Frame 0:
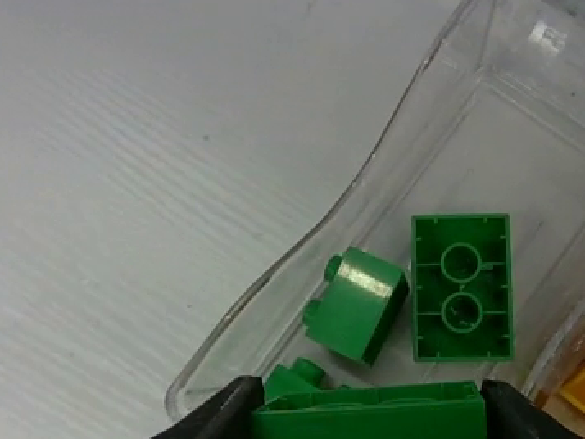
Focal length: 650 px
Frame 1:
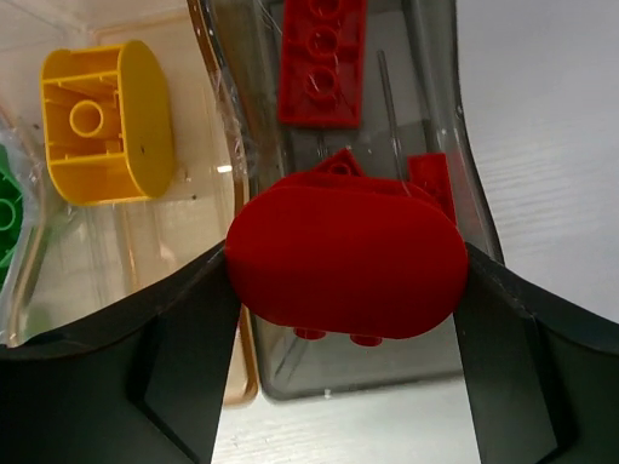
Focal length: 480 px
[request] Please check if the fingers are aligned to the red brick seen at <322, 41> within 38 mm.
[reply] yep
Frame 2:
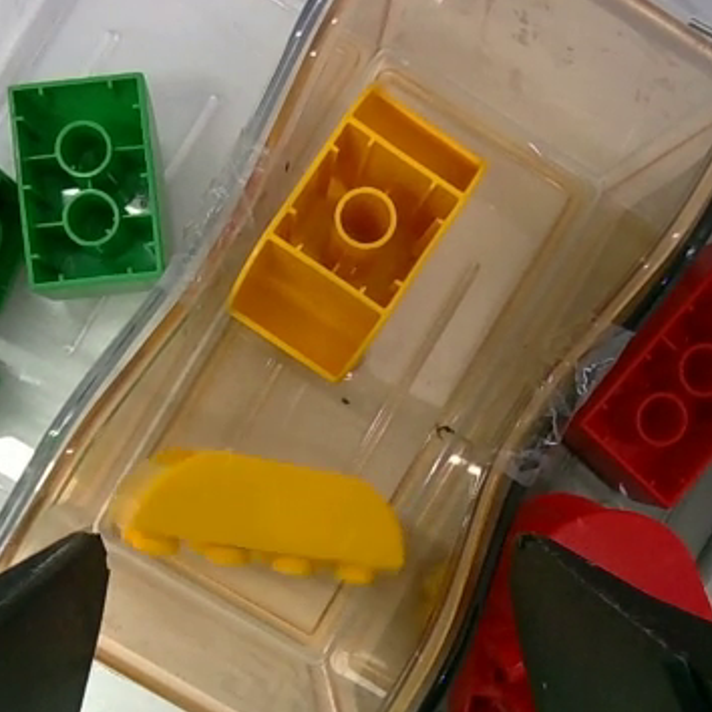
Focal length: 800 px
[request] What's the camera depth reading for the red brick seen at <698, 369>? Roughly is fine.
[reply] 189 mm
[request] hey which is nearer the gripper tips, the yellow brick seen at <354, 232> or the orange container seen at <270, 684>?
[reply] the orange container
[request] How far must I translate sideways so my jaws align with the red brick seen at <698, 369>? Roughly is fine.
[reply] 95 mm right
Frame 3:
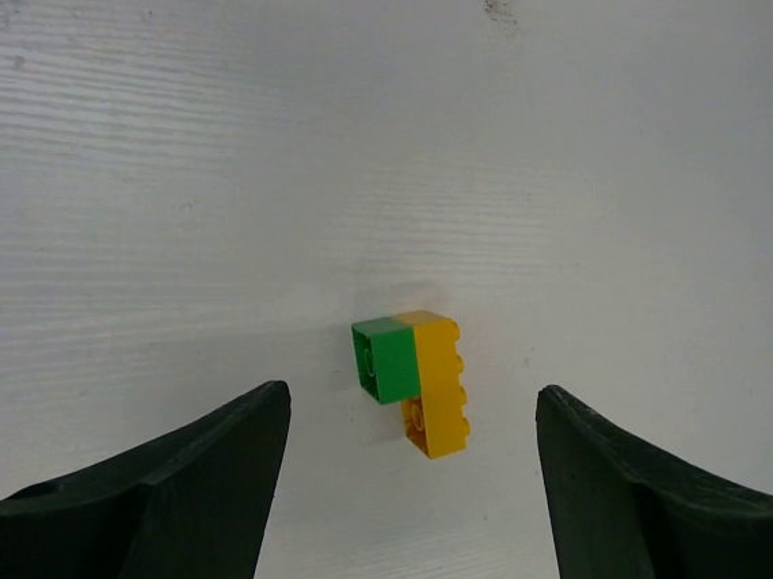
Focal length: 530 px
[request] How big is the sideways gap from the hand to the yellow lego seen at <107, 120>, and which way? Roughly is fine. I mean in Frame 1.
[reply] 87 mm left
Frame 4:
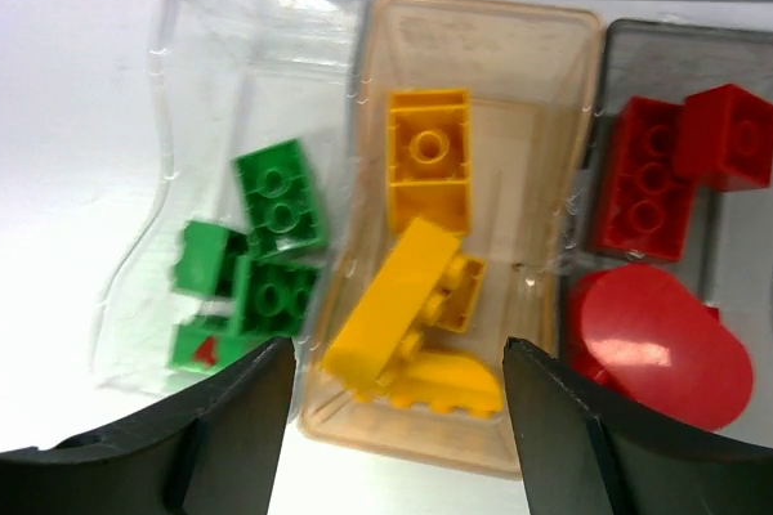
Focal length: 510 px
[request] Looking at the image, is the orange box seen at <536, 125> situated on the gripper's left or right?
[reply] right
